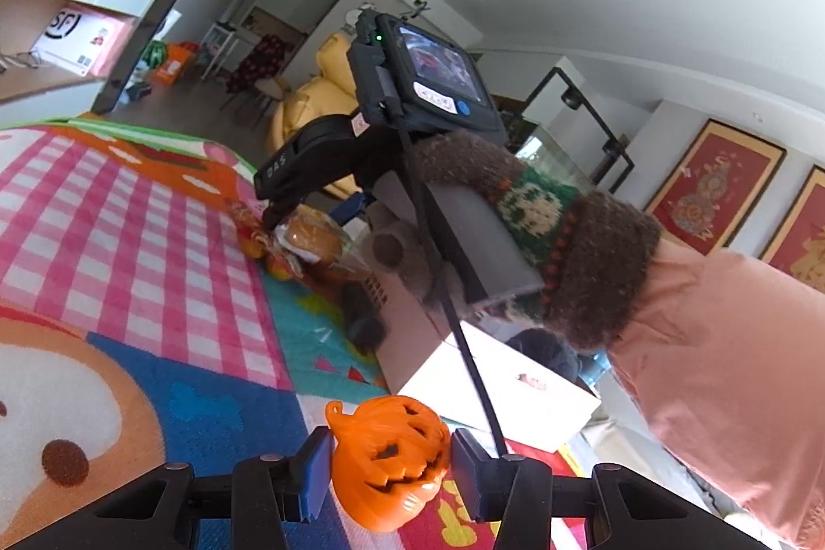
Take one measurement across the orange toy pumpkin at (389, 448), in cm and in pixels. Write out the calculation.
Real size ≈ 4.6 cm
Opposite edges: (385, 396), (397, 529)
Apparent size = sqrt((397 - 385)^2 + (529 - 396)^2) = 134 px
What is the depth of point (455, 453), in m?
0.128
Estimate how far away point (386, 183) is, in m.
0.246
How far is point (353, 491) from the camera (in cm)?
13.4
